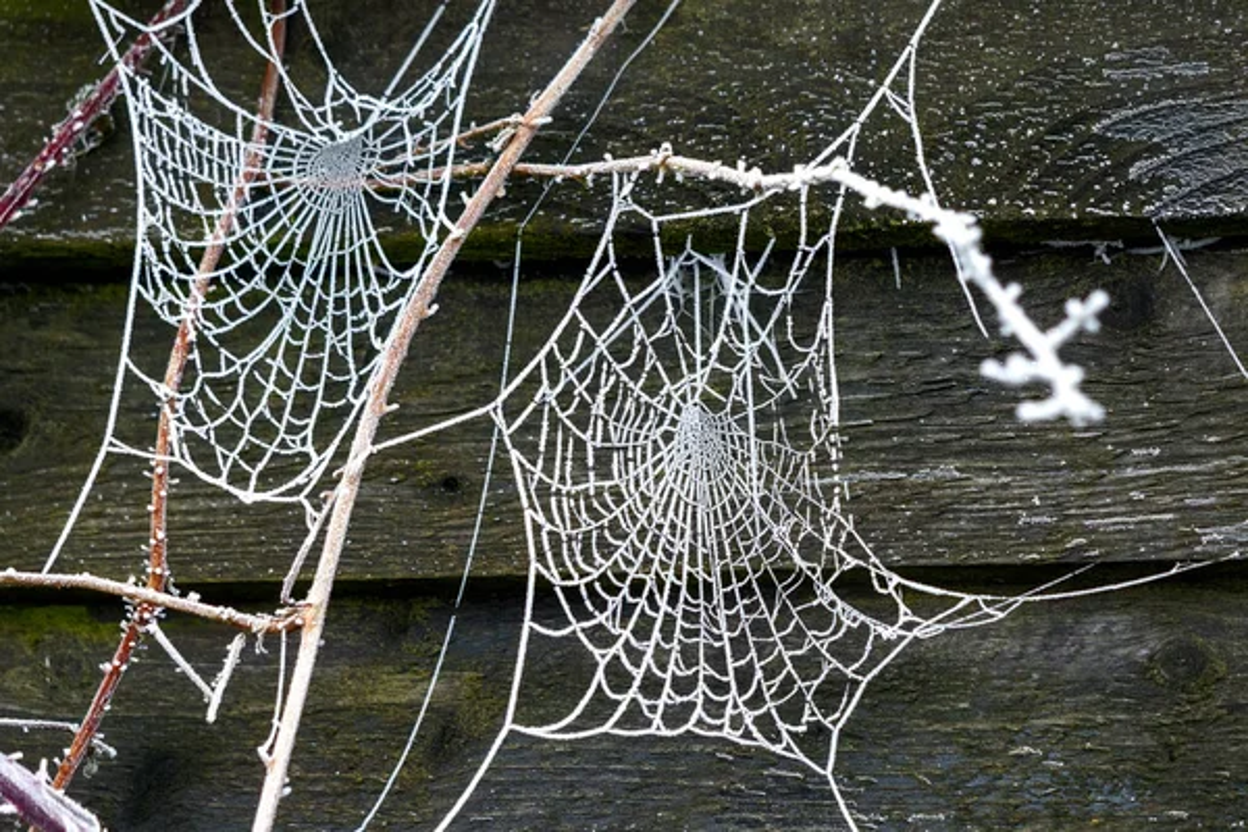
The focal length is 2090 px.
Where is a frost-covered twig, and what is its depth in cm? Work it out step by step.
Position in the image: (943, 225)
Edges: (456, 169), (1099, 406)
Size in pixels = √((1099 − 456)² + (406 − 169)²) = 685 px
True size ≈ 31.0 cm
Depth = focal length × true size / size in pixels = 2090 × 31.0 / 685 = 94.6 cm
